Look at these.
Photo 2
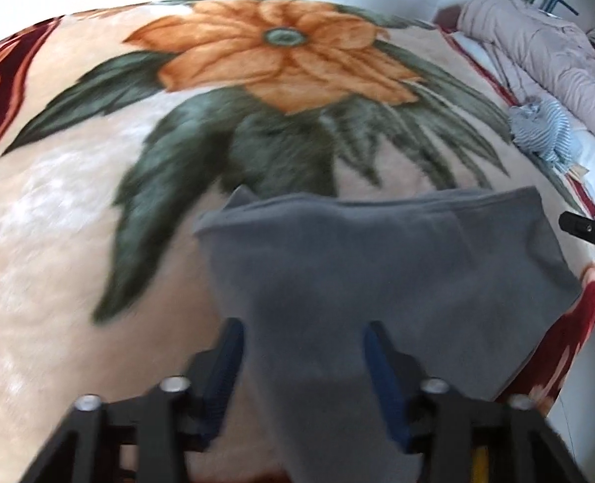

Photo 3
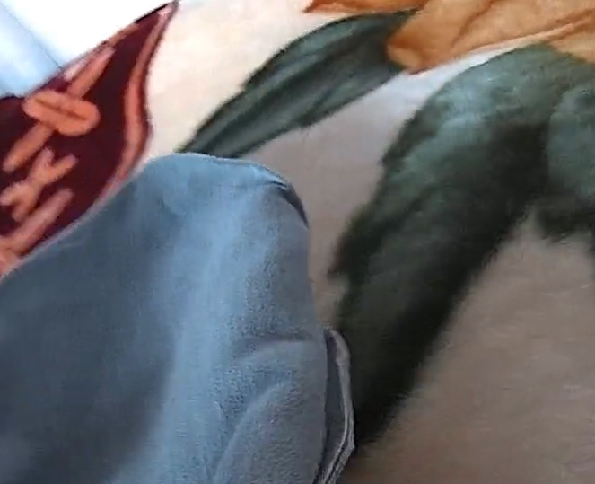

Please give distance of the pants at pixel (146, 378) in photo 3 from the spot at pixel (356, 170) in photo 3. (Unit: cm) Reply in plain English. Straight-line distance, the pants at pixel (146, 378) in photo 3 to the spot at pixel (356, 170) in photo 3: 15.6 cm.
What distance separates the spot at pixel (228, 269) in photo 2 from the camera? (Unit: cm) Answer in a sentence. From the look of it, the spot at pixel (228, 269) in photo 2 is 16.7 cm from the camera.
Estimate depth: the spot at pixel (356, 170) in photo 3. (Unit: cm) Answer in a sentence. The spot at pixel (356, 170) in photo 3 is at a depth of 26.8 cm.
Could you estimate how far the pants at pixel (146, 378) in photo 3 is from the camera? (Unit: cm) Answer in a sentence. The camera is separated from the pants at pixel (146, 378) in photo 3 by 15.1 cm.
